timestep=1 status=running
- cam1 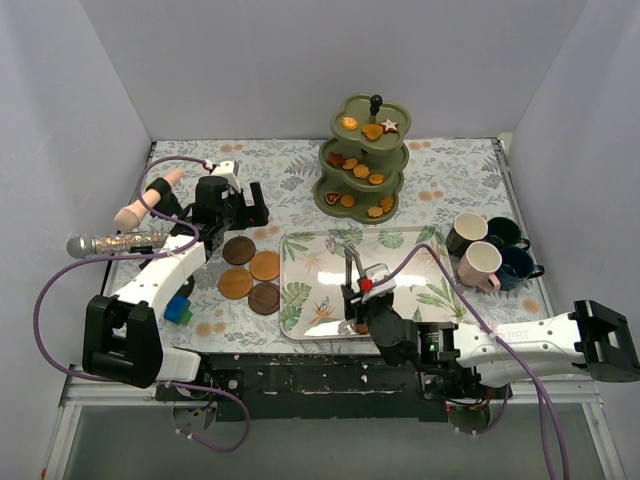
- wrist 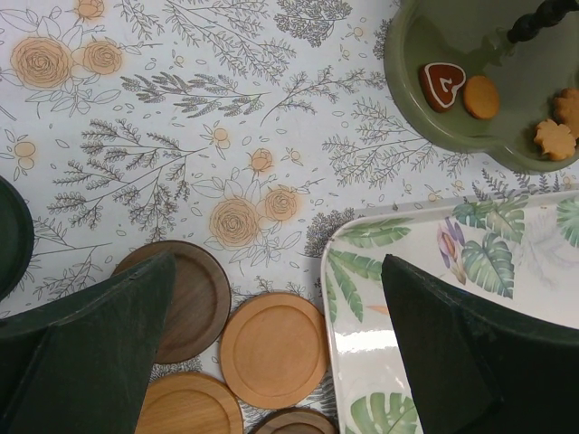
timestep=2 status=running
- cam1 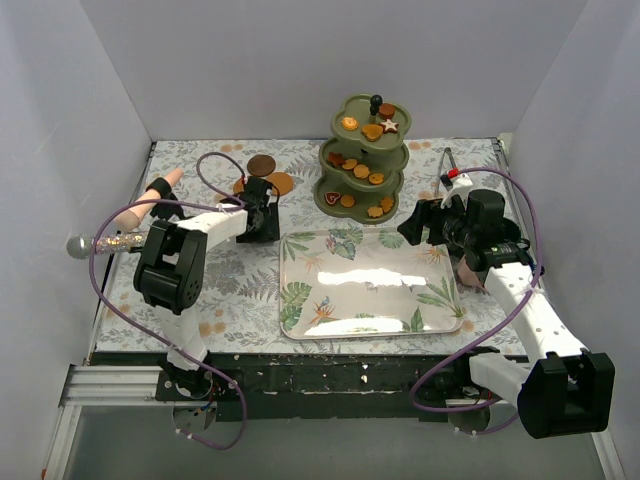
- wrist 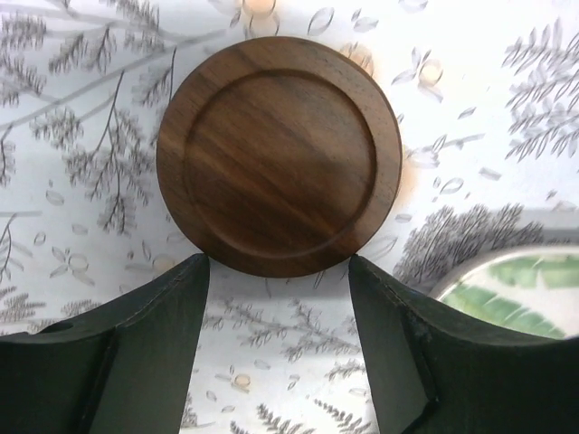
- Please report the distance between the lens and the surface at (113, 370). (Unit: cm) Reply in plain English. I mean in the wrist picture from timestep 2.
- About 6.6 centimetres from the camera.
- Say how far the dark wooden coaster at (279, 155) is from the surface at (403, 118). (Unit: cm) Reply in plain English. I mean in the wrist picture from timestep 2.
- About 4.8 centimetres, straight-line.
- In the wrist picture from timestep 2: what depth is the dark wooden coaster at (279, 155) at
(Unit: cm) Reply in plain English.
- The camera is 12.9 centimetres from the dark wooden coaster at (279, 155).
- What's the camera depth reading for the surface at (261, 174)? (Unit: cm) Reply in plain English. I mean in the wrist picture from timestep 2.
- I'd say 13.1 centimetres.
